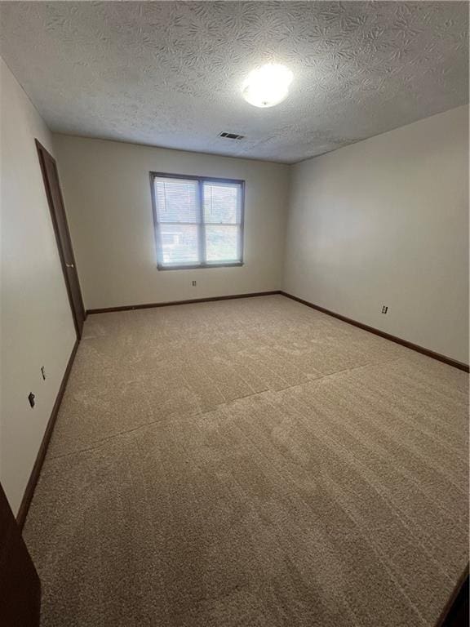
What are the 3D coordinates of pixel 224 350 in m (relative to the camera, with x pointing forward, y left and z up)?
(2.99, 0.12, -0.45)

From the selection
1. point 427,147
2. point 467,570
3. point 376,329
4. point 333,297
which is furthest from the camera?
point 333,297

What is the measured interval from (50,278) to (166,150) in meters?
2.76

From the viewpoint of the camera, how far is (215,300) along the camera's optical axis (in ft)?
16.1

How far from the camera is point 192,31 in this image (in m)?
1.47

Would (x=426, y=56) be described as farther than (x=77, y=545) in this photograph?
Yes

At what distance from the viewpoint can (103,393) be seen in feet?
7.22

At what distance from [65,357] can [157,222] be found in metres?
2.56

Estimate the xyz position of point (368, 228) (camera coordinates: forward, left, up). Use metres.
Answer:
(3.44, -1.85, 1.18)

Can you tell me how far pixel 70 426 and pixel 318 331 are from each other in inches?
119

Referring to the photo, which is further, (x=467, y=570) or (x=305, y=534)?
(x=305, y=534)

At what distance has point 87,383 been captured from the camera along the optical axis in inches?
92.1

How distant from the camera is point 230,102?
2318 millimetres

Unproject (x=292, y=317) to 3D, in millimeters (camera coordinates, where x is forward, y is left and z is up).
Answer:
(4098, -949, -74)

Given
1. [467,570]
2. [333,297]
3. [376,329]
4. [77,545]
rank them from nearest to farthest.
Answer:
[467,570]
[77,545]
[376,329]
[333,297]

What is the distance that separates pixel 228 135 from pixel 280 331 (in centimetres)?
268

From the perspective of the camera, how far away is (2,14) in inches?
53.0

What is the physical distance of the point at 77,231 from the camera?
3.71m

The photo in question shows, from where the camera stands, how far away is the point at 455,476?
1506 millimetres

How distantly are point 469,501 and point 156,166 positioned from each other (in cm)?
485

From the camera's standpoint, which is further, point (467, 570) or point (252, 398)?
point (252, 398)

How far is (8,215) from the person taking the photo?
162 cm

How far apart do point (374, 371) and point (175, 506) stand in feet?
7.30
